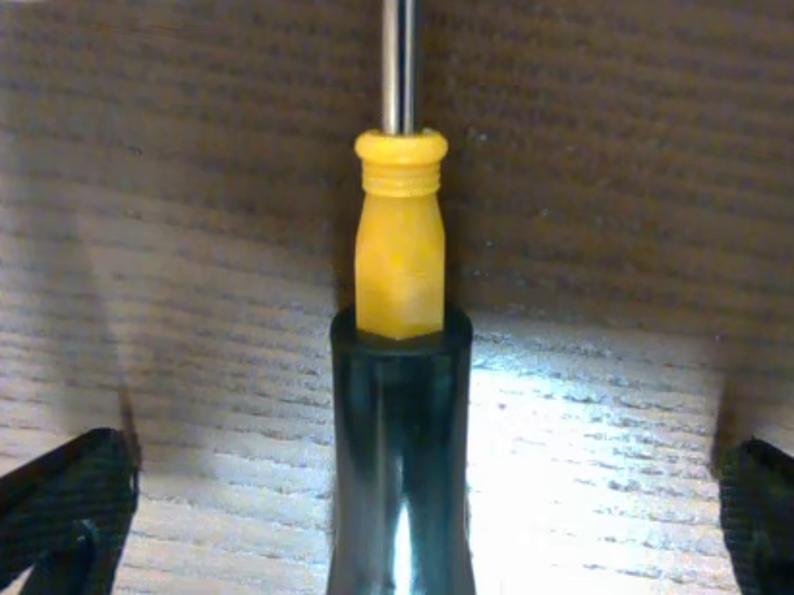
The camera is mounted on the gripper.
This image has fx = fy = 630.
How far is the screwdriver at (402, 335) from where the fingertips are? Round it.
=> roughly 1 inch
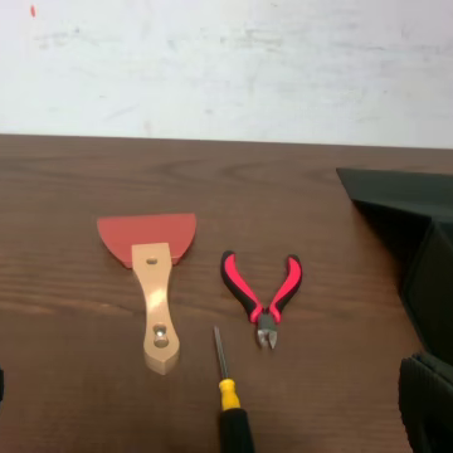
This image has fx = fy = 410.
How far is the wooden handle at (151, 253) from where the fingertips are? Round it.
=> roughly 11 inches
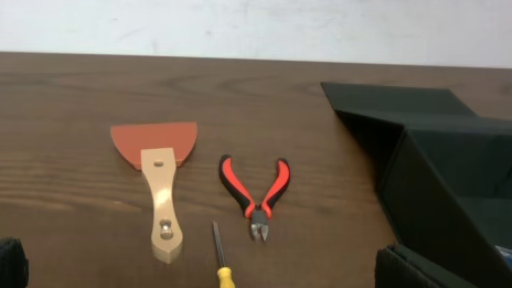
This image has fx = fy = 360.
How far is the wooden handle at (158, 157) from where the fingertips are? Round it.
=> roughly 11 inches
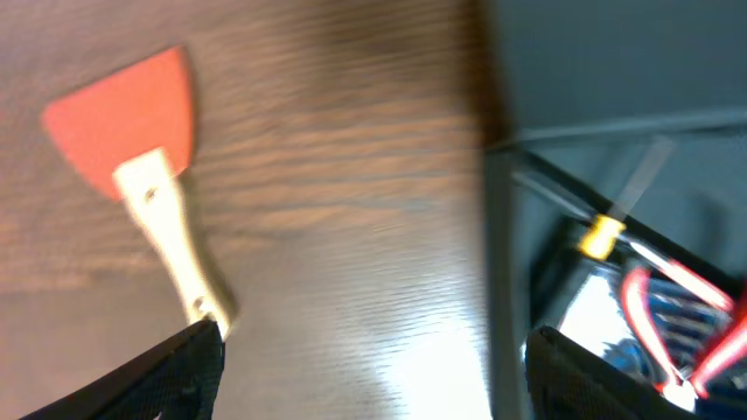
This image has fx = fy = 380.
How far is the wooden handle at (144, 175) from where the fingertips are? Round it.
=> roughly 8 inches
